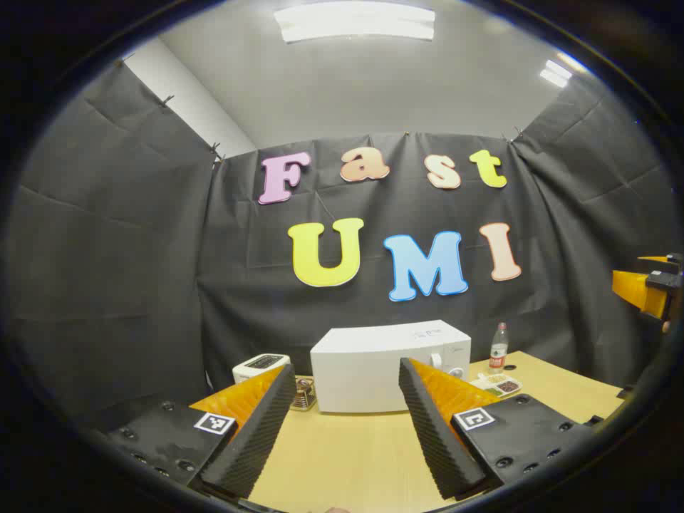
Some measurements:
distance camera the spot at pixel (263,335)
92.3cm

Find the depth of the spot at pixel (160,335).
67.4cm

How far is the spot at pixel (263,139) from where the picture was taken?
254.7cm

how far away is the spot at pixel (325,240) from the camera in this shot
103.4cm

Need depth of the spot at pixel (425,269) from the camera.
95.7cm

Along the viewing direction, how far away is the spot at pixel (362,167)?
113.9cm

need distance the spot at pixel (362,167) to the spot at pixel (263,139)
220.5cm

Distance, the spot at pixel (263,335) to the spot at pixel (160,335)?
47.9cm

